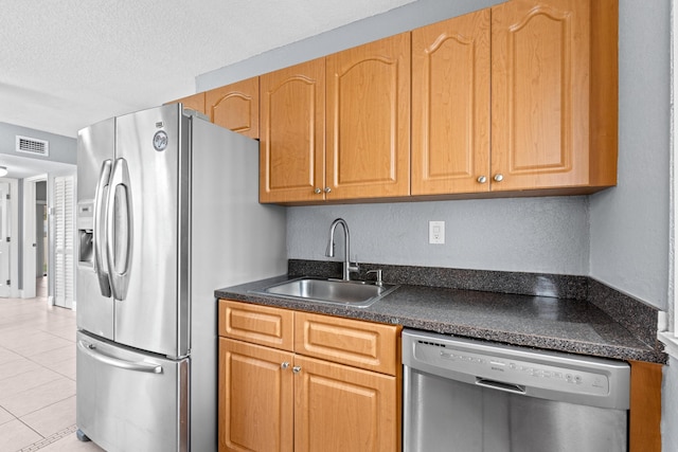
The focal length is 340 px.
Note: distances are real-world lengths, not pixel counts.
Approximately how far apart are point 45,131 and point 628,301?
609cm

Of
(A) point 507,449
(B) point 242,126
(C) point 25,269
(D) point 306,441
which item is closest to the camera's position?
(A) point 507,449

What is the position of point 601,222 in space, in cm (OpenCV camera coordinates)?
(108, -1, 138)

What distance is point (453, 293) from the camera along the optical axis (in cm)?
167

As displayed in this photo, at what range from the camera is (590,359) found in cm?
96

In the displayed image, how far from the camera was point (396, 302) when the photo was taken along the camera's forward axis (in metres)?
1.48

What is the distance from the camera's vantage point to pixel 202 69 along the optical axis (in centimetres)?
281

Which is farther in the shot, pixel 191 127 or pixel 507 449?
pixel 191 127

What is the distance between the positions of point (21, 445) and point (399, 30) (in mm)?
3275

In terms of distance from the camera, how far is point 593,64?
125 cm

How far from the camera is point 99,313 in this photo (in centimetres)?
180

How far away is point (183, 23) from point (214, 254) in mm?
1597

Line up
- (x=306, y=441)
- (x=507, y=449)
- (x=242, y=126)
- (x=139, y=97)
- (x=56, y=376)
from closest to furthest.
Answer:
(x=507, y=449) → (x=306, y=441) → (x=242, y=126) → (x=56, y=376) → (x=139, y=97)

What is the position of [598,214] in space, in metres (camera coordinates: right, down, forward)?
(1.11, -0.05, 1.43)

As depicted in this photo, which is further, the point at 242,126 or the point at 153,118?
the point at 242,126

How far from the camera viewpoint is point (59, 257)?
205 inches

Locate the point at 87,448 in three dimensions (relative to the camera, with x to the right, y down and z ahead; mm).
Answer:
(-1407, 1244, 1875)

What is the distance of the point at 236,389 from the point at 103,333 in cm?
80

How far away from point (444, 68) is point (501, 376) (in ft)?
4.12

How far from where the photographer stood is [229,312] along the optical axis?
5.52ft

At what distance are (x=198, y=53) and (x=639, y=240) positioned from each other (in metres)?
2.85

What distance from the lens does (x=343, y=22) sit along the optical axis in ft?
7.22

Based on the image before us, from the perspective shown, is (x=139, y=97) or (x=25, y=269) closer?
(x=139, y=97)
